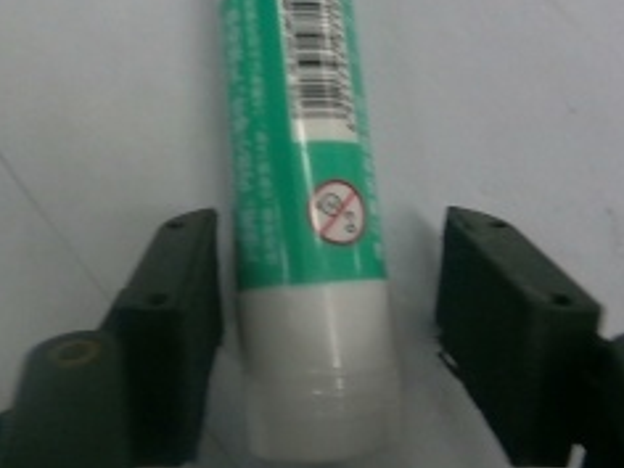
Query: the depth at the green-and-white glue stick at (x=302, y=170) (centimetres)? Format: JSON
Result: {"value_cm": 8.7}
Query: Can you tell me which is farther away, the spot at pixel (x=159, y=366) or the spot at pixel (x=397, y=19)? Format: JSON
Result: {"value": "spot at pixel (x=397, y=19)"}
Query: Report the depth value at the spot at pixel (x=416, y=149). Answer in centimetres. Format: JSON
Result: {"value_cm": 11.6}
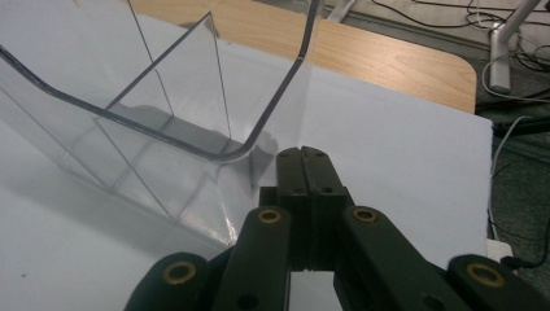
Query: the depth at the spot at pixel (x=114, y=287) (centimetres)? Format: JSON
Result: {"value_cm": 12.6}
Query: Can you tell me which is farther away, the spot at pixel (x=70, y=184) or the spot at pixel (x=410, y=16)? Format: JSON
Result: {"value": "spot at pixel (x=410, y=16)"}
Query: Report the depth value at the spot at pixel (x=201, y=226). Answer in centimetres. Format: JSON
Result: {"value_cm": 13.7}
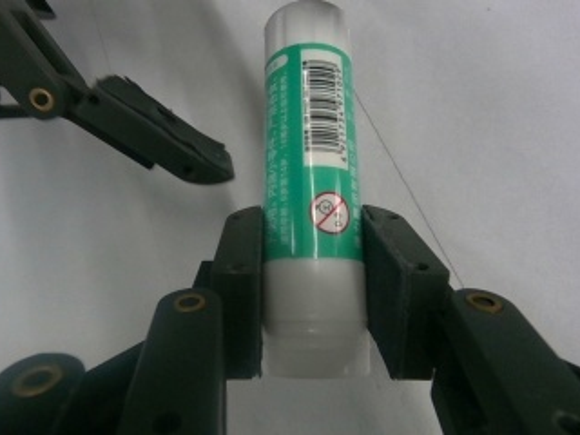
Query: the depth at the white table at (x=526, y=109) (centimetres)? Format: JSON
Result: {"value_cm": 14.0}
Query: Can you tell me which is farther away, the green-and-white glue stick at (x=310, y=164) or the spot at pixel (x=575, y=53)? Format: JSON
Result: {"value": "spot at pixel (x=575, y=53)"}
Query: Report the depth value at the spot at pixel (x=115, y=374). Answer in centimetres. Format: JSON
Result: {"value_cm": 6.2}
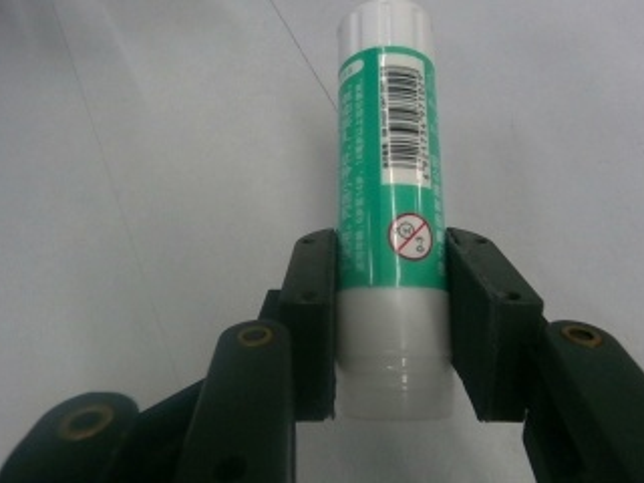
Query: the depth at the glue stick at (x=391, y=216) (centimetres)? Format: JSON
Result: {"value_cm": 7.8}
Query: Can you tell me which is farther away, the spot at pixel (x=584, y=51) or the spot at pixel (x=196, y=27)? Format: JSON
Result: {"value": "spot at pixel (x=196, y=27)"}
Query: Report the depth value at the spot at pixel (x=387, y=147). Answer in centimetres. Format: JSON
Result: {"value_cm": 8.1}
